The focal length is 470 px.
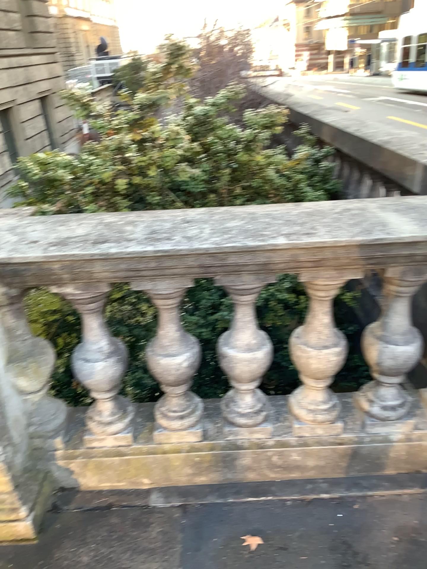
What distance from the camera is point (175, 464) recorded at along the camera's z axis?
185 centimetres

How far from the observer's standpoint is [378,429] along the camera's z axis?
1.81 metres

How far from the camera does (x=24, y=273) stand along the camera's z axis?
1.44 metres

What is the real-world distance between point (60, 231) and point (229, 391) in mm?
915

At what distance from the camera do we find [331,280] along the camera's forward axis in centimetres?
151

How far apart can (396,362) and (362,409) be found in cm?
25

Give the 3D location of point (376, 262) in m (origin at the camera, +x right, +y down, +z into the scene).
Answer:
(0.50, -0.05, 1.43)

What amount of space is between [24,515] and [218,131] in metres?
2.19

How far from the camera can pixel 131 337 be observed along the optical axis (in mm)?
2600

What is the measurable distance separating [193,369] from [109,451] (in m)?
0.48

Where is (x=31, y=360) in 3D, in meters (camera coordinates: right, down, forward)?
(-0.65, 0.29, 1.68)

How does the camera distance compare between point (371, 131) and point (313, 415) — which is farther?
point (371, 131)

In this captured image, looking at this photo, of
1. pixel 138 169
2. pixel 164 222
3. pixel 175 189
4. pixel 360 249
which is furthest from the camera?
pixel 175 189

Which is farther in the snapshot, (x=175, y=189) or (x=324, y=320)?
(x=175, y=189)

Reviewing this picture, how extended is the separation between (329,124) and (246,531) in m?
2.87

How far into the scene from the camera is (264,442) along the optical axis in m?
1.82

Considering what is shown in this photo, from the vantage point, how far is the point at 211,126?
2.83m

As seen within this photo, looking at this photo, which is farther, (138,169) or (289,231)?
(138,169)

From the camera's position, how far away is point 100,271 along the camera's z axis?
143cm

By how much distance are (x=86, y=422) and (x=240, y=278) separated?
87 centimetres

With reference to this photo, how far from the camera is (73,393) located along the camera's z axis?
86.6 inches

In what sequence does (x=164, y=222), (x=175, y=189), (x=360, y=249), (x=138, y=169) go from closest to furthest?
(x=360, y=249) < (x=164, y=222) < (x=138, y=169) < (x=175, y=189)

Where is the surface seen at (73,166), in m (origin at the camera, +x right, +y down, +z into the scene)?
(-0.65, -0.52, 2.20)
